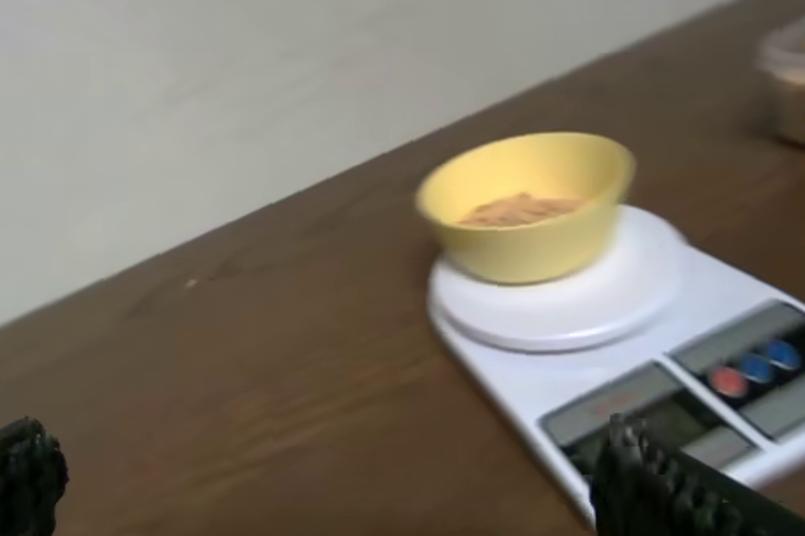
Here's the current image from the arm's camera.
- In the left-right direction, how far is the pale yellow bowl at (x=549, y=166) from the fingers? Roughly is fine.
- Estimate: 14 cm right.
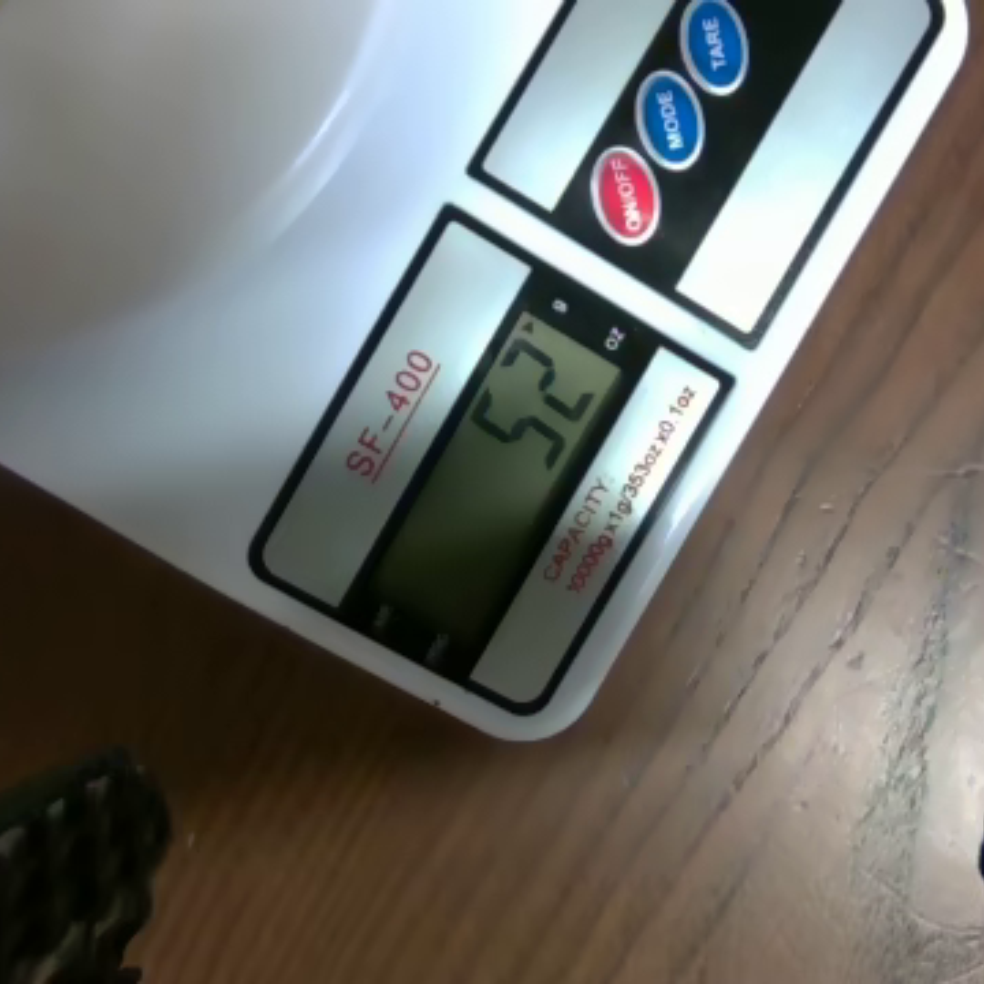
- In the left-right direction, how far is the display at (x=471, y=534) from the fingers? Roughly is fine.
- Estimate: 2 cm left.
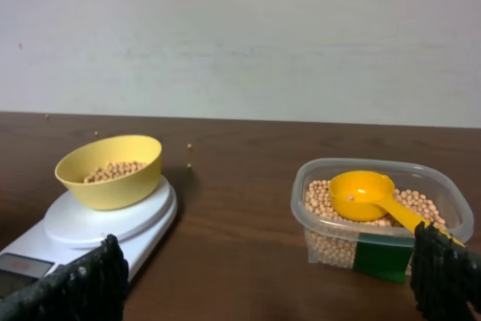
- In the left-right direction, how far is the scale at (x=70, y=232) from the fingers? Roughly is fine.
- Estimate: 20 cm left.
